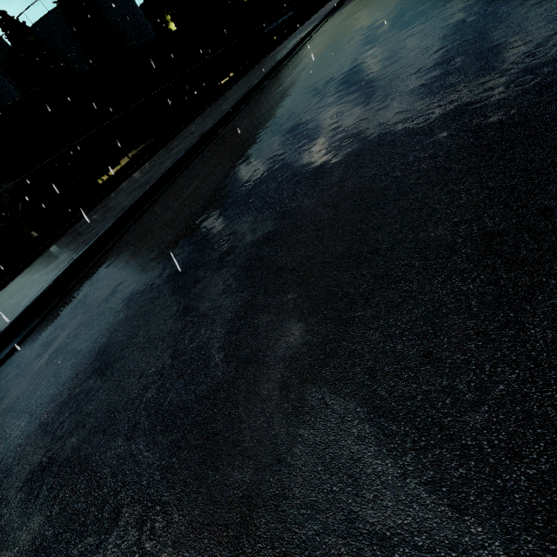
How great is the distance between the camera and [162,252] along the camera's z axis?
423 cm

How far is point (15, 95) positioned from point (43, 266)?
98.9 ft

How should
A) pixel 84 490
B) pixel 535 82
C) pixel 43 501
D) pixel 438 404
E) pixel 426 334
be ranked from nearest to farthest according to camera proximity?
pixel 438 404 < pixel 426 334 < pixel 84 490 < pixel 43 501 < pixel 535 82

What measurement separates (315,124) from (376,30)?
18.4ft

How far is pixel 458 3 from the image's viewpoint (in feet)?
17.1

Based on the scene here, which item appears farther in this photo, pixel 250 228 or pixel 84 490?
pixel 250 228

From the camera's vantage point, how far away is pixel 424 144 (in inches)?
101

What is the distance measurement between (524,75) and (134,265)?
5227 mm

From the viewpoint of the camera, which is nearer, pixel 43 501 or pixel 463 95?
pixel 43 501

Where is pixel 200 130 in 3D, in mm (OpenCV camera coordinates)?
(-3048, -5807, 10898)

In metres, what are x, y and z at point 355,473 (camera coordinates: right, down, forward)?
(0.32, 0.80, 1.15)

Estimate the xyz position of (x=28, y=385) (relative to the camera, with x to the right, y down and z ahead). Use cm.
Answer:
(-308, 132, 343)

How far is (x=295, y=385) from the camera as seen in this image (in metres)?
1.56

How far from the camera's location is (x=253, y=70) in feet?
65.0

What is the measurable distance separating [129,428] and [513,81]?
14.2 feet

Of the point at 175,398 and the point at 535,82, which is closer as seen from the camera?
the point at 175,398

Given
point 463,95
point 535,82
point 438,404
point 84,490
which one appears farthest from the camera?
point 463,95

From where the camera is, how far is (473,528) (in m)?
0.89

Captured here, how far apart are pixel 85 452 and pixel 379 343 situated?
227 centimetres

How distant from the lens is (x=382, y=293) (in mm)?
1684

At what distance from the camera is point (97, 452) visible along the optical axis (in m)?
2.01

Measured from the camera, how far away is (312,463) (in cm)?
125

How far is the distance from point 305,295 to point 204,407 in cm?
100
